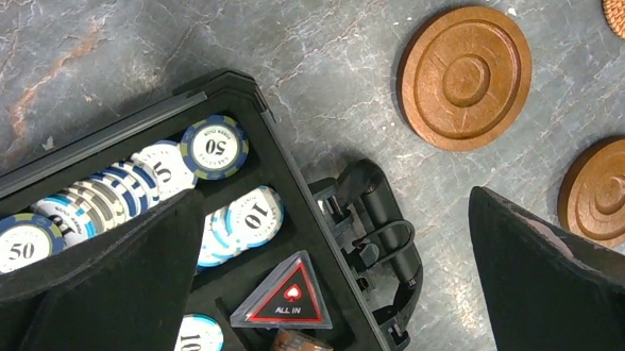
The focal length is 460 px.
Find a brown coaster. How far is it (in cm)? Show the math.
Pixel: (469, 65)
Edge pixels: (465, 7), (465, 150)
Span in pixels = 150 - 7 = 143 px
Real span: about 10.7 cm
Distance = focal length * real span / span in pixels = 460 * 10.7 / 143 = 34.4 cm
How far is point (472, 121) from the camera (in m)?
0.356
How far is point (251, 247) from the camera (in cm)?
29.3
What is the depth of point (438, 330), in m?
0.422
